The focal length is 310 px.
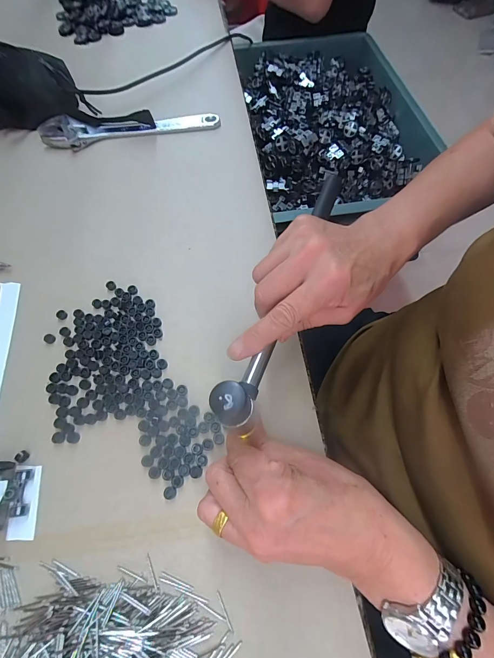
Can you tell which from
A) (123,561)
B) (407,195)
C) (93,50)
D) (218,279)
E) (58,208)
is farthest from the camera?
(93,50)

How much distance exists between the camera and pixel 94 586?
0.706ft

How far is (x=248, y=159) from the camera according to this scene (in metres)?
0.41

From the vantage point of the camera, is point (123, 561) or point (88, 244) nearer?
point (123, 561)

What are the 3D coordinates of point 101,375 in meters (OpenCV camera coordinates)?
(-0.131, 0.042, 0.280)

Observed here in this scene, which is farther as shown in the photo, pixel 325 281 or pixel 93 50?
pixel 93 50

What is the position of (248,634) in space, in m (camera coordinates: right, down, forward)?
(0.001, 0.201, 0.203)

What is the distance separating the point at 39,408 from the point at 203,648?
0.22 metres

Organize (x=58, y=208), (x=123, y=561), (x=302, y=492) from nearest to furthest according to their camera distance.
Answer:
(x=302, y=492) → (x=123, y=561) → (x=58, y=208)

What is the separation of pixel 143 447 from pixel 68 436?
6.4 centimetres

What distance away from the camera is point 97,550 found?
0.739ft

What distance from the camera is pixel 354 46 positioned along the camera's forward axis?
667 mm

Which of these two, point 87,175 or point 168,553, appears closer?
point 168,553

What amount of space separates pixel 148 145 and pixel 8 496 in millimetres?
423

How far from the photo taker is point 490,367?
0.18 m

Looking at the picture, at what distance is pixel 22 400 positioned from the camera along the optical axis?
275 millimetres

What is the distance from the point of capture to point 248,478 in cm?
19.1

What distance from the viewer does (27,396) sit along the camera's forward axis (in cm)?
27.7

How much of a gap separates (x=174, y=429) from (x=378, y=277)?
20.1 centimetres

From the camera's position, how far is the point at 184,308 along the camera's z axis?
0.31m

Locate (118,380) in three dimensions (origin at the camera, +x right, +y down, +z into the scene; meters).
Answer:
(-0.115, 0.046, 0.277)

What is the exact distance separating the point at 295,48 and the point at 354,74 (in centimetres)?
14.3

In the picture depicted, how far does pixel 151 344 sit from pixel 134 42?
62.4 centimetres
